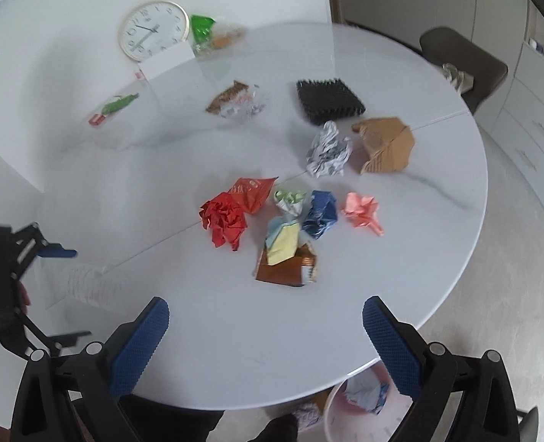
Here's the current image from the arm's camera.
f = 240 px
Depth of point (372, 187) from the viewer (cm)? 28.4 centimetres
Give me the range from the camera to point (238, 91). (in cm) 38.3 centimetres
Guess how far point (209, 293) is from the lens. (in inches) 10.1 inches
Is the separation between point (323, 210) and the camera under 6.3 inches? no
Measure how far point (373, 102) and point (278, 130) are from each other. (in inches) 7.5 inches
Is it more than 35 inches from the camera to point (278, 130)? no
